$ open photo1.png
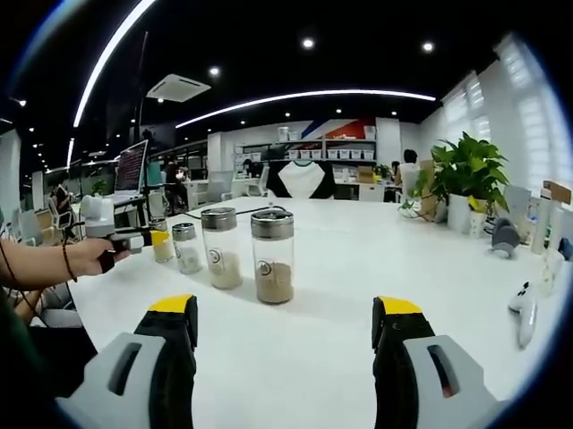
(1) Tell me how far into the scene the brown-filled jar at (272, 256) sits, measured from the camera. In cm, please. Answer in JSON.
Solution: {"answer_cm": 22.2}
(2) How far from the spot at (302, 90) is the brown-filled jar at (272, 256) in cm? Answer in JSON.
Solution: {"answer_cm": 433.3}
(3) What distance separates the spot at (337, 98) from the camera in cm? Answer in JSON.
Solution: {"answer_cm": 394.4}
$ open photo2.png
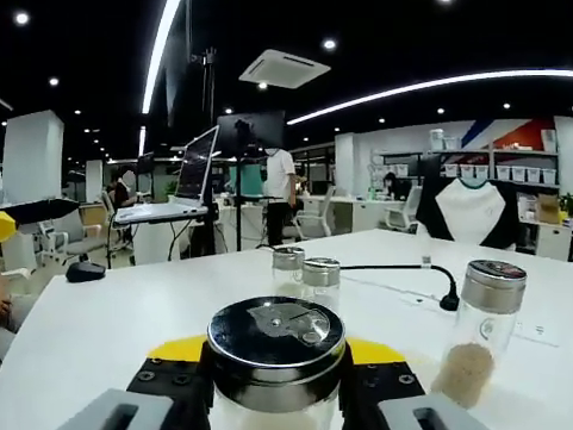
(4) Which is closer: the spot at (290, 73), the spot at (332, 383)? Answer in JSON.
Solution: {"answer": "spot at (332, 383)"}
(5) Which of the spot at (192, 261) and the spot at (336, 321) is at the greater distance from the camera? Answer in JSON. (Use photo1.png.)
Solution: {"answer": "spot at (192, 261)"}
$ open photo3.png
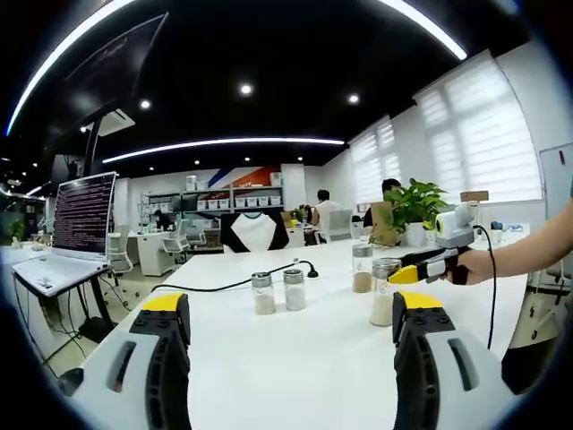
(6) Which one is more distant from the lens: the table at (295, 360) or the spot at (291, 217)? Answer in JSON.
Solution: {"answer": "spot at (291, 217)"}
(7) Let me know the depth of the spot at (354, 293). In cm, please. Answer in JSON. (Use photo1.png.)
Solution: {"answer_cm": 25.5}
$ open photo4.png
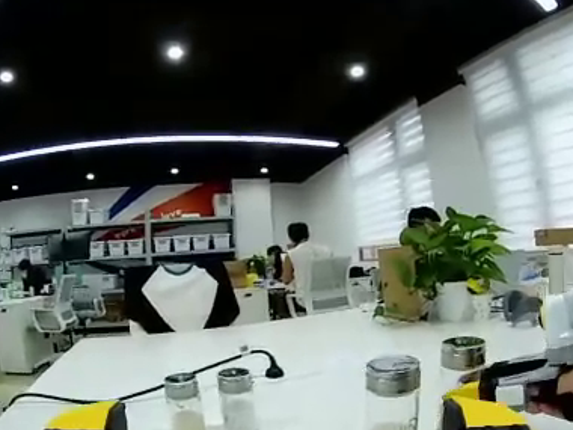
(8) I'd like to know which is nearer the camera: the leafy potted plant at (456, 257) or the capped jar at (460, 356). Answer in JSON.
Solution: {"answer": "capped jar"}
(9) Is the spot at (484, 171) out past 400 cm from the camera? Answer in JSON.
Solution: {"answer": false}
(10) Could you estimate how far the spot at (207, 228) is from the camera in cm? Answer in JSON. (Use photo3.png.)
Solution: {"answer_cm": 448.7}
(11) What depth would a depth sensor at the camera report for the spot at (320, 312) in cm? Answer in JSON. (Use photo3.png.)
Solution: {"answer_cm": 36.0}
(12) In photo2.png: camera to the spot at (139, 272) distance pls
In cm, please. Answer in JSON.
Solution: {"answer_cm": 47.7}
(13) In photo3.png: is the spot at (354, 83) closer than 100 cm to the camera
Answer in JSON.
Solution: {"answer": false}
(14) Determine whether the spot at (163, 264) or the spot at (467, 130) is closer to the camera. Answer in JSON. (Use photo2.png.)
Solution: {"answer": "spot at (163, 264)"}
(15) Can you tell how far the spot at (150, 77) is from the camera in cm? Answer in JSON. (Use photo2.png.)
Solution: {"answer_cm": 261.9}
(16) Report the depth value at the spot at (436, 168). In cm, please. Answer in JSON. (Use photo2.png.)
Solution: {"answer_cm": 305.1}
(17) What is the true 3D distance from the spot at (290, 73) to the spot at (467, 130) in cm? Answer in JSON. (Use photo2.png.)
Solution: {"answer_cm": 374.0}
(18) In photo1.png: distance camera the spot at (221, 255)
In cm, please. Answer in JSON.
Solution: {"answer_cm": 25.8}
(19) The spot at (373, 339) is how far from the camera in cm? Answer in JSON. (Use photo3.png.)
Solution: {"answer_cm": 23.7}
